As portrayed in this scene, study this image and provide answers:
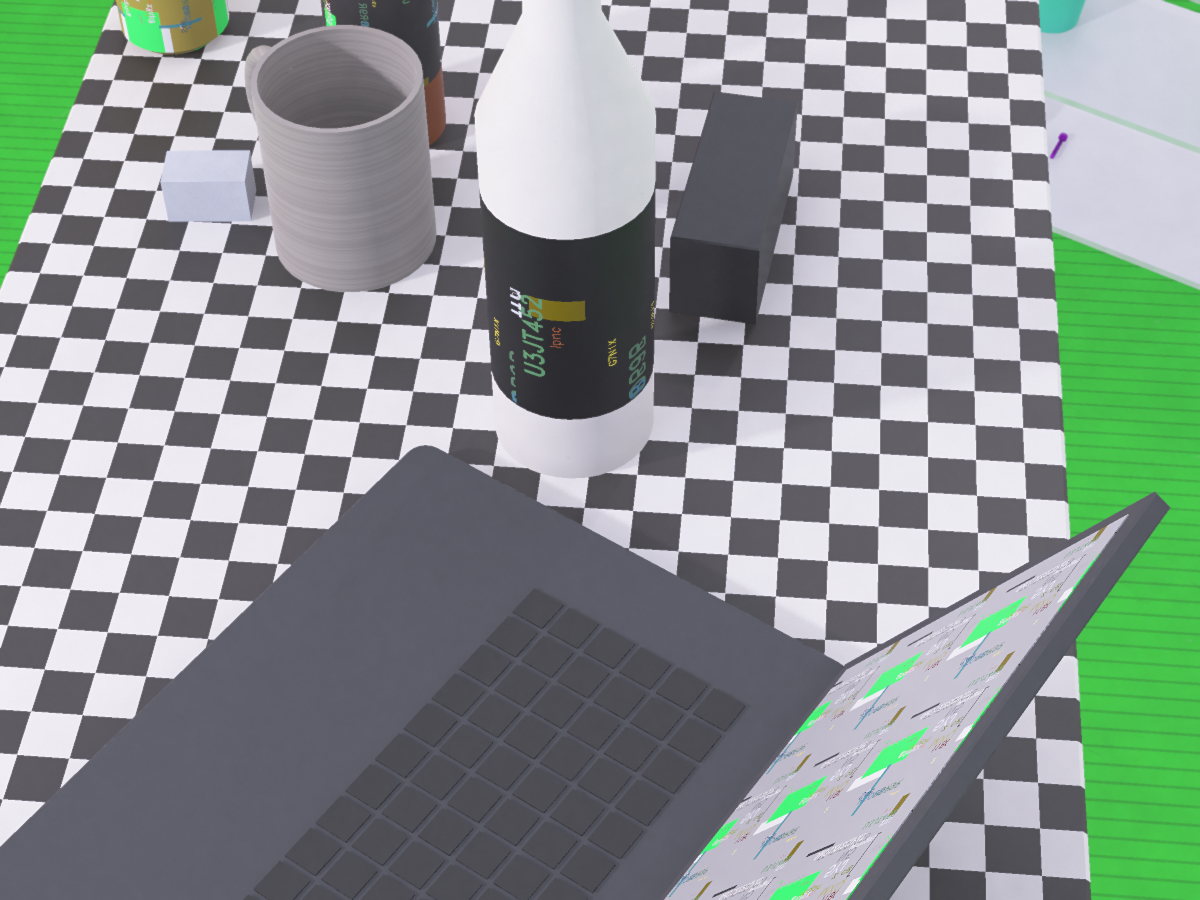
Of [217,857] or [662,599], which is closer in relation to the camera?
[217,857]

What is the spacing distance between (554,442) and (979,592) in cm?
24.2

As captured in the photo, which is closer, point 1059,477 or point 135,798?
point 135,798

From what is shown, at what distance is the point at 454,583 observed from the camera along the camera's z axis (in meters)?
1.013

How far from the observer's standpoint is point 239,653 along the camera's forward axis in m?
0.988

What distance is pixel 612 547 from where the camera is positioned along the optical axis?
3.365ft

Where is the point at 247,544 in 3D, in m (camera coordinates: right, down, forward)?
(-0.161, 0.043, 1.045)

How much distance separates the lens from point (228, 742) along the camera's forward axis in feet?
3.137

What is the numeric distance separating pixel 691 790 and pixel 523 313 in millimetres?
220

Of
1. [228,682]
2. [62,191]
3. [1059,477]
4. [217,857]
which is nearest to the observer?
[217,857]

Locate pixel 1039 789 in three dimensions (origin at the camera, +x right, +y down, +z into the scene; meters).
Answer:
(0.182, 0.141, 0.950)

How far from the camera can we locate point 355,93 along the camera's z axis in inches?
45.88

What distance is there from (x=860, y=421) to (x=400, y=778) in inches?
11.63

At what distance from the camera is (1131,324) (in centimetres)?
225.6

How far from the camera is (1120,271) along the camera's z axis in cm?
230.8

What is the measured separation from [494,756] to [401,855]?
60 mm

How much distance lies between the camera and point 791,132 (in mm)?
1167
